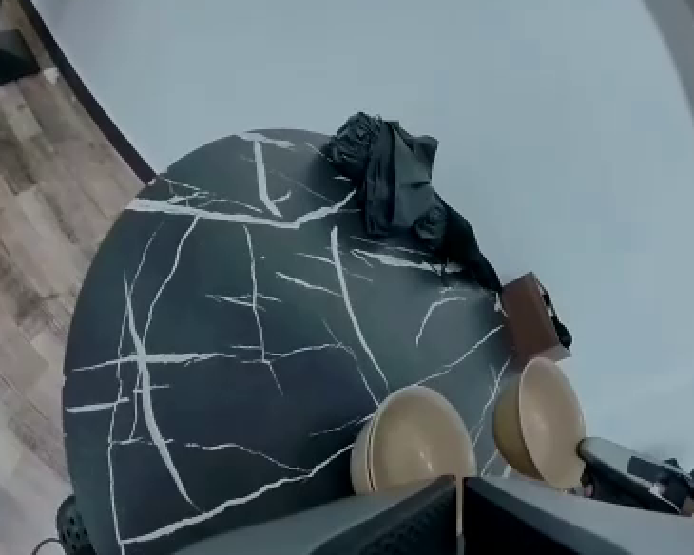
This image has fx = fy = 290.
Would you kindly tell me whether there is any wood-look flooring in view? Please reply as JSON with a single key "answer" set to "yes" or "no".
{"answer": "yes"}

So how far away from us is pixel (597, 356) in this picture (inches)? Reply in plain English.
Pixel (597, 356) lies at roughly 25.1in from the camera.

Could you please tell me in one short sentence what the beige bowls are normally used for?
They are normally used for holding or serving food.

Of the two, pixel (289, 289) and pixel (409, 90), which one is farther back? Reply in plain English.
Given pixel (289, 289) and pixel (409, 90), the farther one from the lens is pixel (409, 90).

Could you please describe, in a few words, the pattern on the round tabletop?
White marble-like veins on black

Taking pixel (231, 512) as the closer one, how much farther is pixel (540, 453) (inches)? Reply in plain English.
The extra depth of pixel (540, 453) over pixel (231, 512) is 1.9in.

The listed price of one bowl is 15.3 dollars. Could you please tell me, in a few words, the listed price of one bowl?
15.3 dollars

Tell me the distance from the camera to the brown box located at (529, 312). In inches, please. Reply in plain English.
Seen from the camera, the brown box located at (529, 312) lies at a depth of 21.4in.

